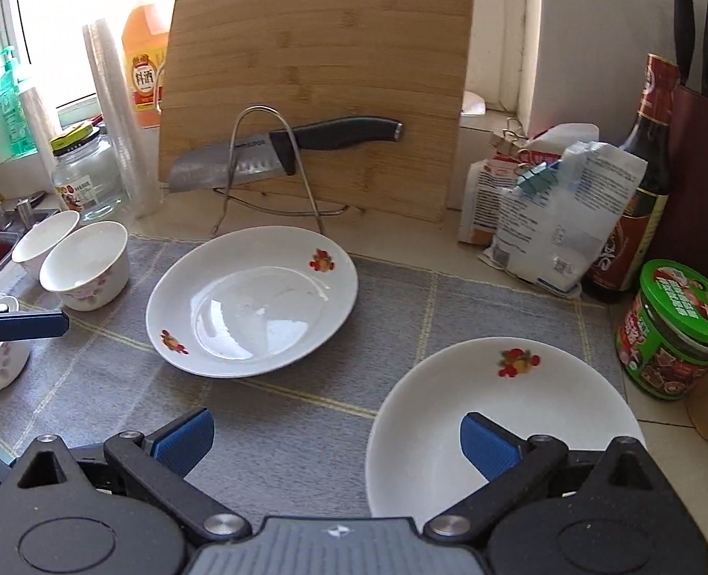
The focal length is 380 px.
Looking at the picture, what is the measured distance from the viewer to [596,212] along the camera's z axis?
269 mm

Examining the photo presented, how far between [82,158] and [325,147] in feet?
1.267

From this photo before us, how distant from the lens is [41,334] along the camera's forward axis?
17.8 cm

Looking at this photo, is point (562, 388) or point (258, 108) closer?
point (562, 388)

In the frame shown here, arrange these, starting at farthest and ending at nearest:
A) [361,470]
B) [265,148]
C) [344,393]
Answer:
1. [265,148]
2. [344,393]
3. [361,470]

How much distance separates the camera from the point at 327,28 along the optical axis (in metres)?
0.304

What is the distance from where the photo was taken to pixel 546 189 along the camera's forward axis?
0.297 meters

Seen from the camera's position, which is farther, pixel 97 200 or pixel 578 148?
pixel 97 200

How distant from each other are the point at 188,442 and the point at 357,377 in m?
0.181

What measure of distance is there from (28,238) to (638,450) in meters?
0.613

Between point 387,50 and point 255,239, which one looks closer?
point 387,50

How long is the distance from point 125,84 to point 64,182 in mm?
183

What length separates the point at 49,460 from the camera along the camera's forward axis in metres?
0.061

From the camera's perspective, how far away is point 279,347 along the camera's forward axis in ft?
0.947

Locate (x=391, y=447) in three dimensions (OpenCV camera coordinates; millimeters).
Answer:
(23, 92, 208)

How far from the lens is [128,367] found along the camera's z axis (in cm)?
28.1

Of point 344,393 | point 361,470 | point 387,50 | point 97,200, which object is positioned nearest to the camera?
point 361,470

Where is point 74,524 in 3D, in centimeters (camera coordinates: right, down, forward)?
(-4.6, 3.8, 4.1)

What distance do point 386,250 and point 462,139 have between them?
0.151 meters

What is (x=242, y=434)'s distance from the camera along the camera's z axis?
238 mm

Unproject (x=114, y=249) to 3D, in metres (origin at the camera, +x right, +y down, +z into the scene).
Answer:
(-0.257, -0.047, 0.353)

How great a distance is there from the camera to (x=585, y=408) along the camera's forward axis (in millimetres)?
214

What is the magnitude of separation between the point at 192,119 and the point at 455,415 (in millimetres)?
405
